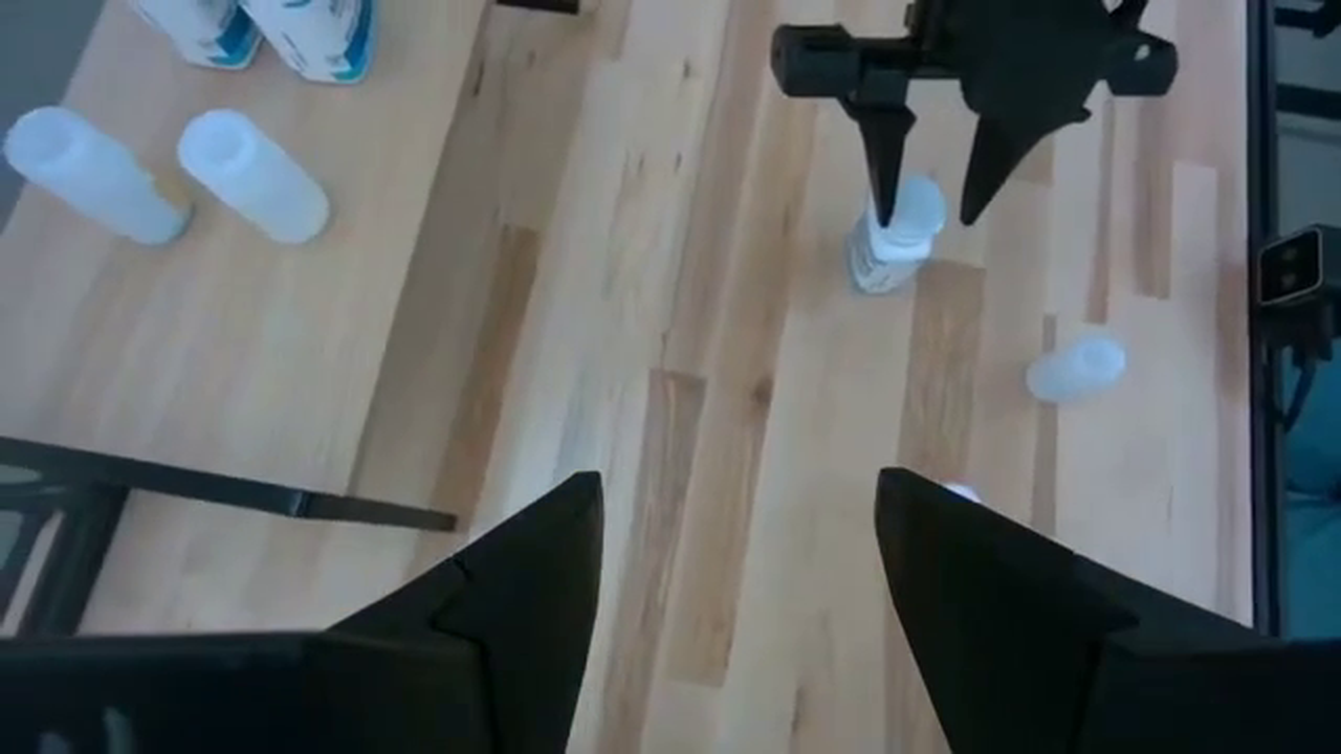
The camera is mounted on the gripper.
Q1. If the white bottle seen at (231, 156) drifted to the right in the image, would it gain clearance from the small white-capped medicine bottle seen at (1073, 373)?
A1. no

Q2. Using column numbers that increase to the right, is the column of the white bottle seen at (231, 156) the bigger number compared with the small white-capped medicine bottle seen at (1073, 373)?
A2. no

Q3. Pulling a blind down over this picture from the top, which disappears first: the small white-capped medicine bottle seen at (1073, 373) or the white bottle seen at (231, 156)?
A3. the white bottle

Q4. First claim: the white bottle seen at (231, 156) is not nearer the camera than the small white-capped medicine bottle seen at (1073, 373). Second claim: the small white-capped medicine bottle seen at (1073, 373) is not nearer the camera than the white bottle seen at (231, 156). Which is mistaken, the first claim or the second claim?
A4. the first claim

